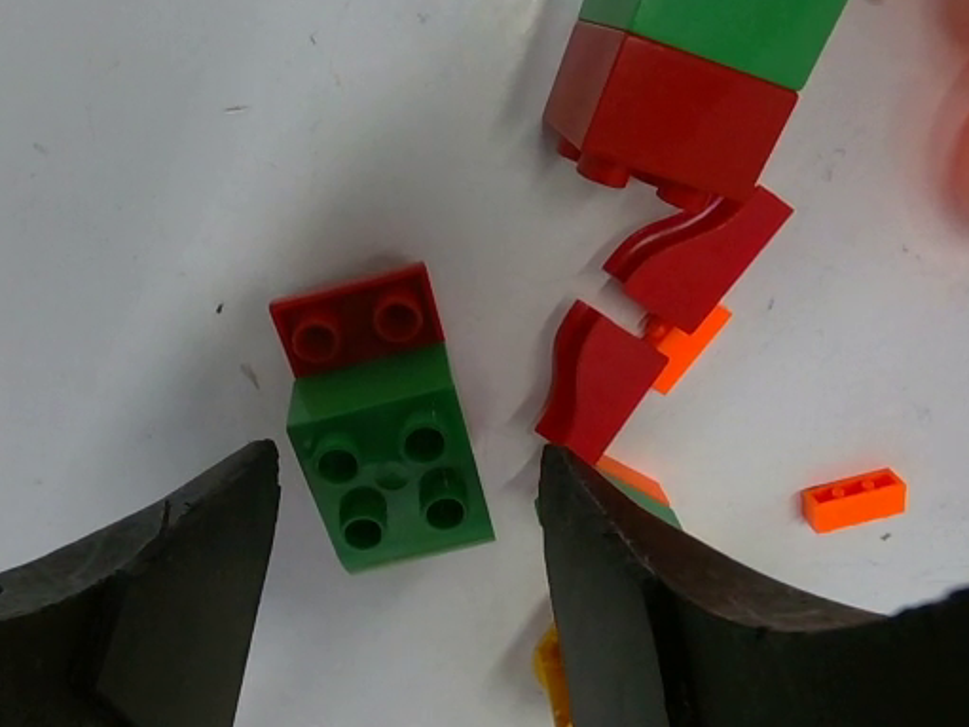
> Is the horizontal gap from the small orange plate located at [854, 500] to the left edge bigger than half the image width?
Yes
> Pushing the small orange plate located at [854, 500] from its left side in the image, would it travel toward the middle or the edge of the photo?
The edge
